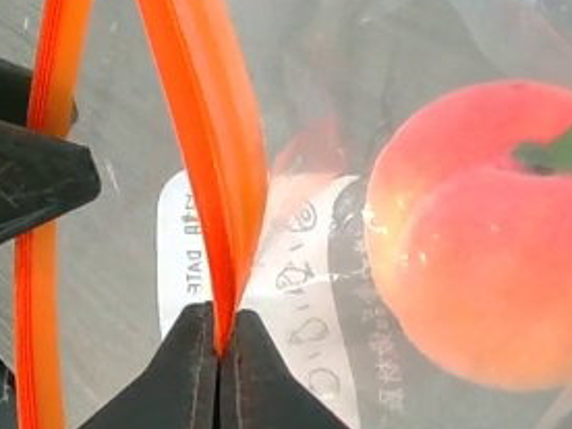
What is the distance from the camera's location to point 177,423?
90 millimetres

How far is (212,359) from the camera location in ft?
0.379

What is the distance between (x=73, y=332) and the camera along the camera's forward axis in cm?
43.6

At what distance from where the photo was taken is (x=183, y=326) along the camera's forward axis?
0.133 m

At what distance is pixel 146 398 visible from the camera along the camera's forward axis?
0.099 m

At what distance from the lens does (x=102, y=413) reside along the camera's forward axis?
3.71 inches

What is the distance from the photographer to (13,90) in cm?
21.0

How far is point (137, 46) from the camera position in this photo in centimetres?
44.0

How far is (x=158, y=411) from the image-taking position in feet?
0.309
